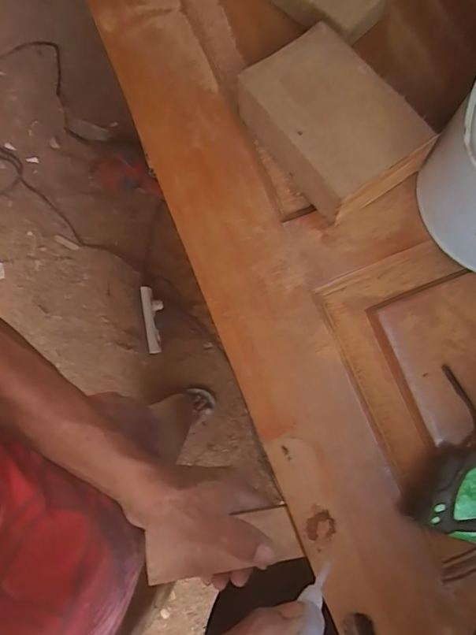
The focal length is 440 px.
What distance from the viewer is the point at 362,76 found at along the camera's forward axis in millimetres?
404

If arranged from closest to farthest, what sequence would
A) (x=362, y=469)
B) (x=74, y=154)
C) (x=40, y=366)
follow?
(x=40, y=366) → (x=362, y=469) → (x=74, y=154)

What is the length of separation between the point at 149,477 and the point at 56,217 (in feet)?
3.941

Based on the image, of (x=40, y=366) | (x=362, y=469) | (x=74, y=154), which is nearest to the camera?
(x=40, y=366)

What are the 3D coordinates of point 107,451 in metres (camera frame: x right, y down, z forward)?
(-0.106, 0.109, 0.361)

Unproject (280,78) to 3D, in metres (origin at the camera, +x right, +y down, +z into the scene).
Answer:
(0.040, -0.224, 0.416)

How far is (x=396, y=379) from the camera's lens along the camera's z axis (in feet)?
1.358

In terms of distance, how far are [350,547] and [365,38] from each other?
0.505 meters

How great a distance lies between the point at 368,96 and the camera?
0.397m

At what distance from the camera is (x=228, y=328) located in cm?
41.7

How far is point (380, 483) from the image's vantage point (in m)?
0.391

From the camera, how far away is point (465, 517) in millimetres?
353

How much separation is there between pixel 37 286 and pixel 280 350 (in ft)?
3.645

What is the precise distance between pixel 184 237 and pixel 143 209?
2.974 ft

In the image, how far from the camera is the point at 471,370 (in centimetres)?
40.7

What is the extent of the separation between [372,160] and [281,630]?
0.355 meters

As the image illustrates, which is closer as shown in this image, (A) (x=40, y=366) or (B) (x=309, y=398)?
(A) (x=40, y=366)

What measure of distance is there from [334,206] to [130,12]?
333mm

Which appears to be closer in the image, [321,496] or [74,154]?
[321,496]

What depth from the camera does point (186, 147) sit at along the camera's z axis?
1.504 ft

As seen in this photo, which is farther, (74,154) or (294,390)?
(74,154)

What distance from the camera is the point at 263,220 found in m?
0.438

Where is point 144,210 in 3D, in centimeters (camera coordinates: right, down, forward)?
(-27.3, -31.2, 129.4)
